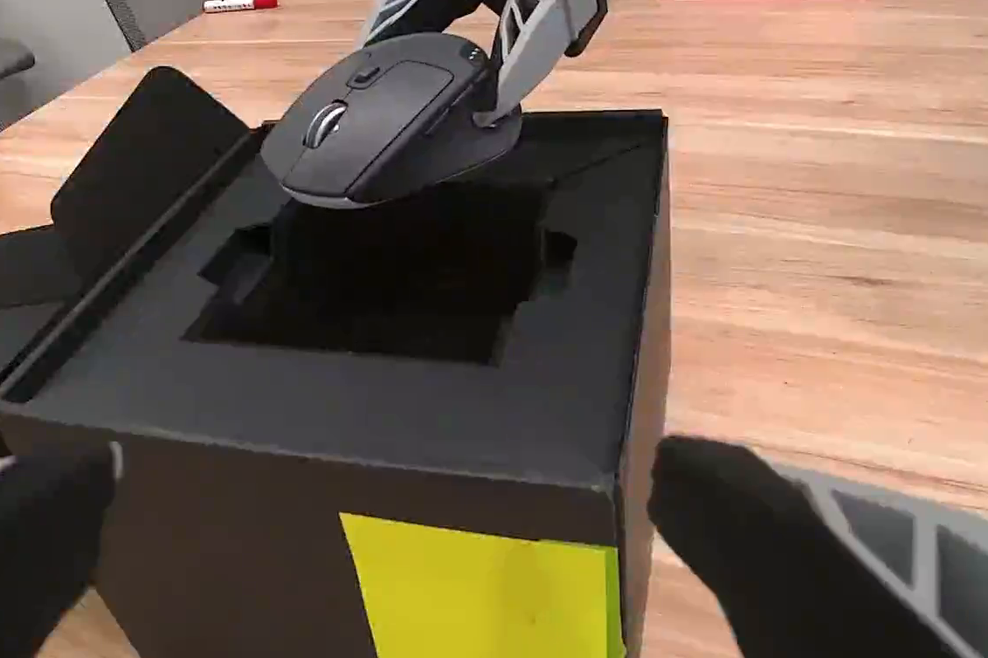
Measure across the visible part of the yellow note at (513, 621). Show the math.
Physical size ≈ 8.0 cm
Edges: (363, 603), (619, 635)
Apparent size = √((619 − 363)² + (635 − 603)²) = 258 px
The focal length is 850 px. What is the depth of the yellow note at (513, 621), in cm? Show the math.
Distance from the camera = focal length × physical size / apparent size = 850 × 8.0 / 258 = 26.4 cm
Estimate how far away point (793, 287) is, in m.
0.50
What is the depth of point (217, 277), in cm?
36.0
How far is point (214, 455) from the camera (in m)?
0.25
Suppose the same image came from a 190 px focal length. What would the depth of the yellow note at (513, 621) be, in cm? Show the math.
Distance from the camera = focal length × physical size / apparent size = 190 × 8.0 / 258 = 5.9 cm
